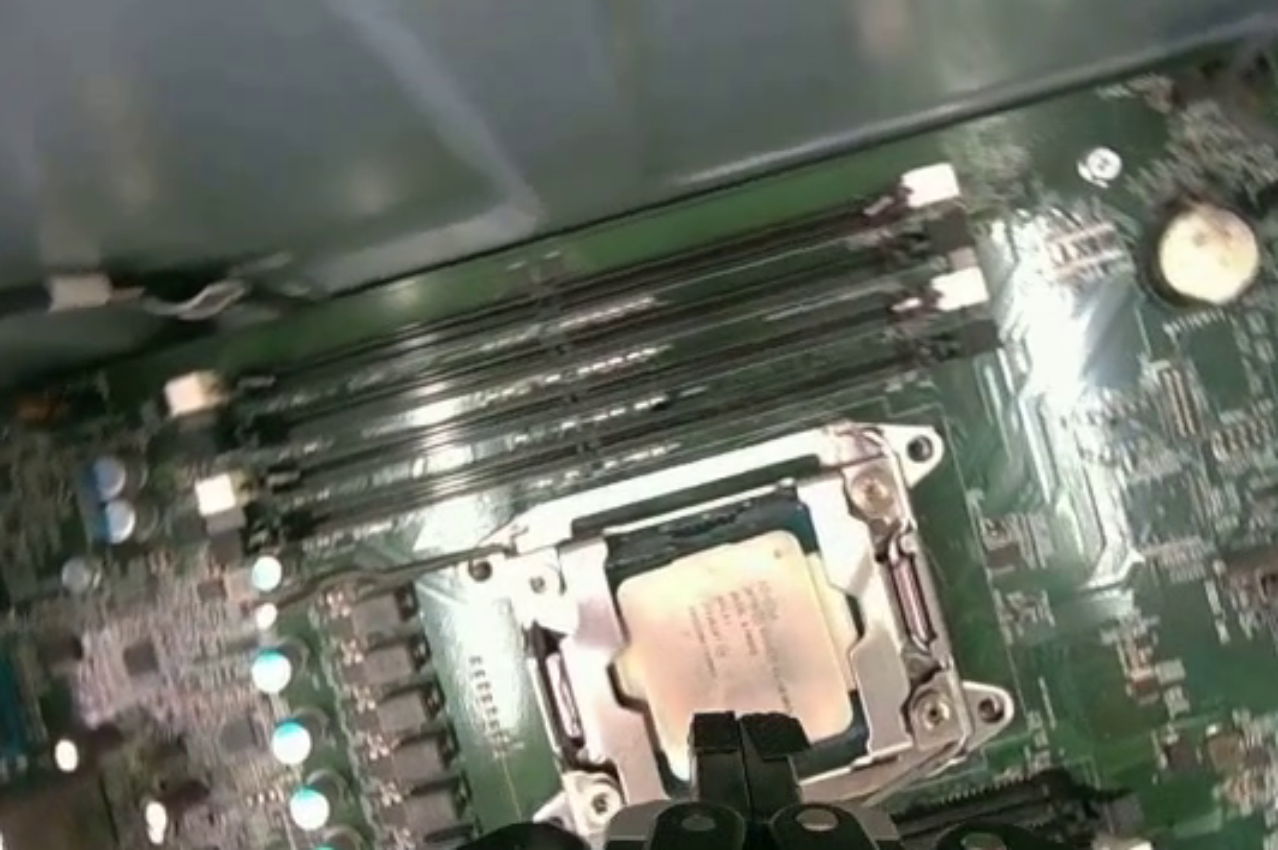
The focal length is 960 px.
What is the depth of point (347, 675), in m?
0.198
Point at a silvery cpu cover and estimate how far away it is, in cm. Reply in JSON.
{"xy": [904, 599], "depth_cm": 19.1}
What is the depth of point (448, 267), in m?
0.198
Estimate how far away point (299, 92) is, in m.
0.107
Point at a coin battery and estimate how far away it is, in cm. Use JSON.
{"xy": [1199, 246], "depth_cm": 19.1}
